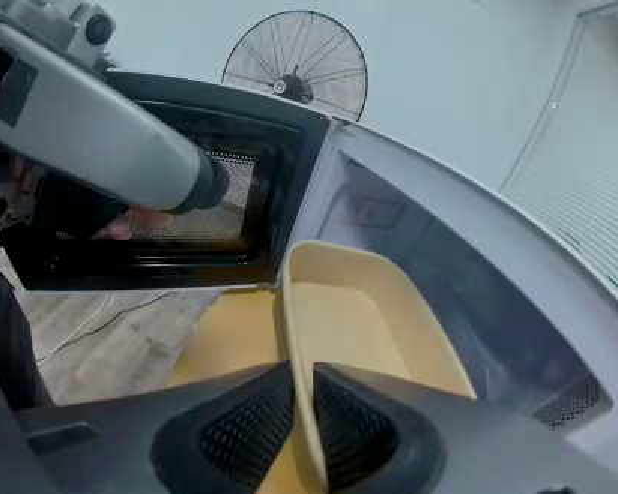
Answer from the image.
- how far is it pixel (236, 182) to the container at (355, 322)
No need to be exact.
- 18 centimeters.
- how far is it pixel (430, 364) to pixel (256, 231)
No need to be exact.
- 23 centimeters.
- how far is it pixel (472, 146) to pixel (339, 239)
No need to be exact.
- 137 centimeters.
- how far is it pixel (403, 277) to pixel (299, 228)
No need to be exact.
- 15 centimeters.
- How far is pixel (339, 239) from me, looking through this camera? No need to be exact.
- 34 centimeters.
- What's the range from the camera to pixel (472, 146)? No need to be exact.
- 113 centimeters.
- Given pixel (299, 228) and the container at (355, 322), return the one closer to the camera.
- The container at (355, 322).
